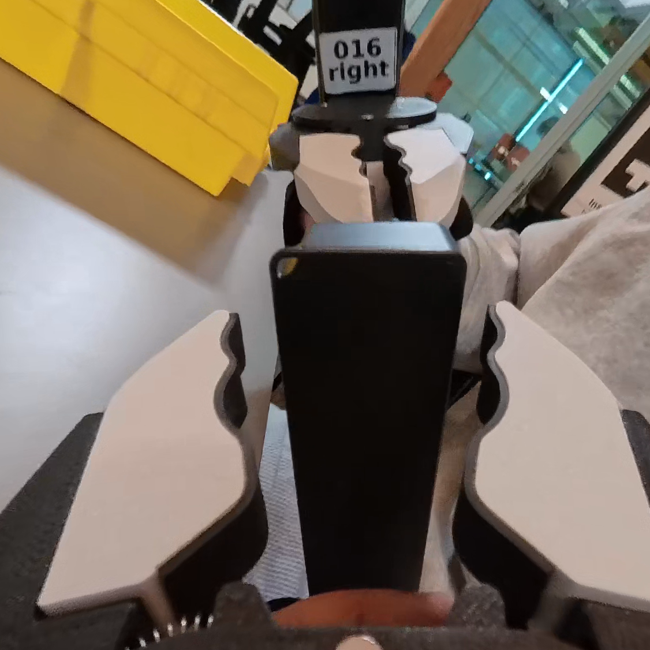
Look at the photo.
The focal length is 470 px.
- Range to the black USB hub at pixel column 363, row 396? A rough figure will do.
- 0.12 metres
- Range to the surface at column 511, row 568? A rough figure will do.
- 0.06 metres
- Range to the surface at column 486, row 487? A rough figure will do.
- 0.07 metres
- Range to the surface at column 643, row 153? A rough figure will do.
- 0.72 metres
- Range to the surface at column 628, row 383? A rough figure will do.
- 0.23 metres
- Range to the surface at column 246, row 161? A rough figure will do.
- 0.40 metres
